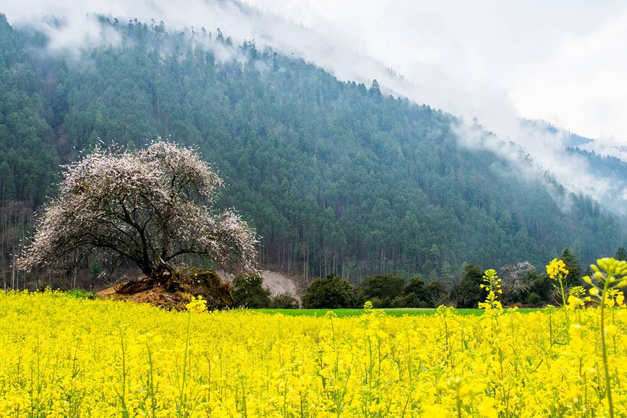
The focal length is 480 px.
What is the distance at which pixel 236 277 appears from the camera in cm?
4227

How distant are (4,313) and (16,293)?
6482 millimetres

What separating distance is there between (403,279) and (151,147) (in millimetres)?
30354

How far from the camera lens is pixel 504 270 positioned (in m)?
58.2

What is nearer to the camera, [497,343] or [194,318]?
[497,343]

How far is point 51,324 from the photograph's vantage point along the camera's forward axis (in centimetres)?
1269

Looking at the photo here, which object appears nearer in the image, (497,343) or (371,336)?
(497,343)

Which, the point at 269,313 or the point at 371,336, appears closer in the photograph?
the point at 371,336

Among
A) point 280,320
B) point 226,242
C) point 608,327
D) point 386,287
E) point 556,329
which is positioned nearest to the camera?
point 608,327

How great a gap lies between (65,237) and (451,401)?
26542 millimetres

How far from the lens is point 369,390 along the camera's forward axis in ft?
9.23

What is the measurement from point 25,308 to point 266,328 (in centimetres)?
733

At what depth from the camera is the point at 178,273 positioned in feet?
82.2

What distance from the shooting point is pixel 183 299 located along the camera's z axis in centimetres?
2301

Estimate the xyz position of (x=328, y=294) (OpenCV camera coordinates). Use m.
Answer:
(1.27, 6.82, 38.41)

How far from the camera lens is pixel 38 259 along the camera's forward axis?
25.6 metres

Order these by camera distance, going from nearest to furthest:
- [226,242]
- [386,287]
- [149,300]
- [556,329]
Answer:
[556,329] < [149,300] < [226,242] < [386,287]

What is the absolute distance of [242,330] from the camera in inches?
524

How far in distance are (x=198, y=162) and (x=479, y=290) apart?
2387 cm

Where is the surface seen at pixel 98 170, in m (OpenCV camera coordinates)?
(-10.48, -1.87, 25.34)

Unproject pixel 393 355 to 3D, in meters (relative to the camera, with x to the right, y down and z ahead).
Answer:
(1.20, 2.18, 7.09)

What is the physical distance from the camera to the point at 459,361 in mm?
3821

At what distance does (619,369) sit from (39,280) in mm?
78458
